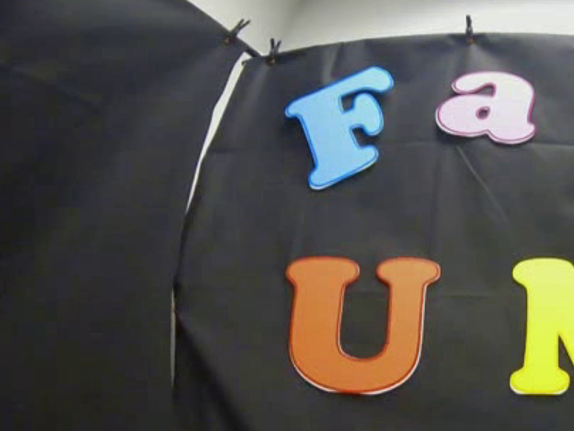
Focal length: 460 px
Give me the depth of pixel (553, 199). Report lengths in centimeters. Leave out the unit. 75.0
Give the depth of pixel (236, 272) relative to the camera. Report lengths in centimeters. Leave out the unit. 93.0
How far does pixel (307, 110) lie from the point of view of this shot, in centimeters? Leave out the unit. 106.8
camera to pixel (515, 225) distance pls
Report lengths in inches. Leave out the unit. 29.9
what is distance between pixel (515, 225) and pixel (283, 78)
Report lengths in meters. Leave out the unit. 0.728
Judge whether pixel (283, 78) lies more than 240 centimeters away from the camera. No.
